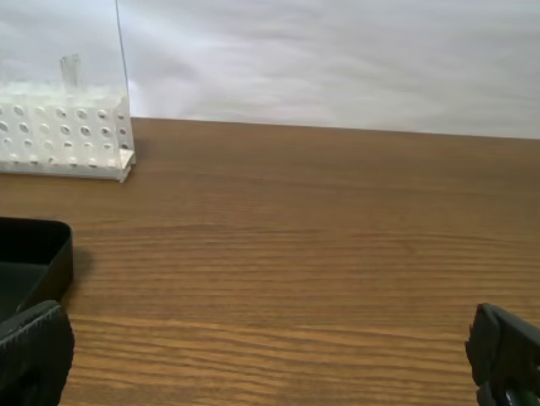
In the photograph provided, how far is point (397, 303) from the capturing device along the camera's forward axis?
0.338 metres

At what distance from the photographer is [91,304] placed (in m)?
0.319

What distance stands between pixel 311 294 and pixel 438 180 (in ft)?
0.874

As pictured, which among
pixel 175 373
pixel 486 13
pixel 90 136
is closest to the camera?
pixel 175 373

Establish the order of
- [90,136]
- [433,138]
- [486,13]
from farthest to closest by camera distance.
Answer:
[433,138], [486,13], [90,136]

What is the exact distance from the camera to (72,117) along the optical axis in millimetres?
437

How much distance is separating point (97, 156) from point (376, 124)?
0.401m

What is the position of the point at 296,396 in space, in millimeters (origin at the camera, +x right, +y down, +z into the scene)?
(17, 124, 265)

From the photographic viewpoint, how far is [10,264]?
1.139 feet

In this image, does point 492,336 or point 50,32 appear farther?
point 50,32

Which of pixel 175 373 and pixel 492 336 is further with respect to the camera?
pixel 175 373

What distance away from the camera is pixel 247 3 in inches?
21.27

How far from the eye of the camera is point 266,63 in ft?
1.913

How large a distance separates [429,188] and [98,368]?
1.314ft

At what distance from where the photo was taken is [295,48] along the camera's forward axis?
57.2cm

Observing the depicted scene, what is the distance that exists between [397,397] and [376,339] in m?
0.046

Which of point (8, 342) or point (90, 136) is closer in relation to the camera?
point (8, 342)

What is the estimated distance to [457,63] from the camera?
0.579 meters

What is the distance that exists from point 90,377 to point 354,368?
176mm

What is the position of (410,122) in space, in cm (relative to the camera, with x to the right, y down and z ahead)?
(21.5, -12.2, 62.9)

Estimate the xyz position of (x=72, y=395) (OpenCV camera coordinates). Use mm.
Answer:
(-124, 121, 257)

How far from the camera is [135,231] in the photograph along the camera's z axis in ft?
1.300

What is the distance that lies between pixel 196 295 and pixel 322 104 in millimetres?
384
